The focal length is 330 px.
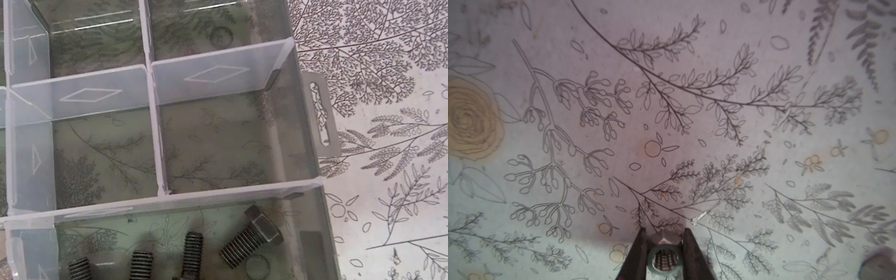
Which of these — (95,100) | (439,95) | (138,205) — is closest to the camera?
(138,205)

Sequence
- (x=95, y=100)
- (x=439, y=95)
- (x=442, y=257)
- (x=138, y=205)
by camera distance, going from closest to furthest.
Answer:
(x=138, y=205) < (x=95, y=100) < (x=442, y=257) < (x=439, y=95)

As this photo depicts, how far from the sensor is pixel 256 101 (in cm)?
22.6

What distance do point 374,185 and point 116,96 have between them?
0.535ft

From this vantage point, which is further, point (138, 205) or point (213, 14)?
point (213, 14)

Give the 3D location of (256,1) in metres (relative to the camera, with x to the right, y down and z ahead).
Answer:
(0.018, -0.082, 0.229)

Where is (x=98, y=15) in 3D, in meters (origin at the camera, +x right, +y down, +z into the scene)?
(-0.086, -0.080, 0.221)

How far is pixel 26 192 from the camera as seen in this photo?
0.15 meters

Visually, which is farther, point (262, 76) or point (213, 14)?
point (213, 14)

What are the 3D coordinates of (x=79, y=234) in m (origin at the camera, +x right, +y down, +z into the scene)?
(-0.091, 0.056, 0.193)

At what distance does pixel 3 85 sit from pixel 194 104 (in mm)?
134

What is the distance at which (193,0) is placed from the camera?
232 mm

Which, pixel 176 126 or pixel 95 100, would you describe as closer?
pixel 95 100

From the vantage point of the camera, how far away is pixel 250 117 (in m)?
0.22

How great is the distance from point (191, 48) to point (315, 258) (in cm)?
14.4

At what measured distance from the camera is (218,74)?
19.3 cm

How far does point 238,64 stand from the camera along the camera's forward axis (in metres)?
0.19

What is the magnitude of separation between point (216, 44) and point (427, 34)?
13.5 cm

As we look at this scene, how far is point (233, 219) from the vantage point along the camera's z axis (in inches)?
8.07

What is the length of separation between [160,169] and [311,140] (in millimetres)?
75

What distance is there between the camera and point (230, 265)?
189 mm

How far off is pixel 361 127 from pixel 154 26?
149mm

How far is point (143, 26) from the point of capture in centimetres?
16.9
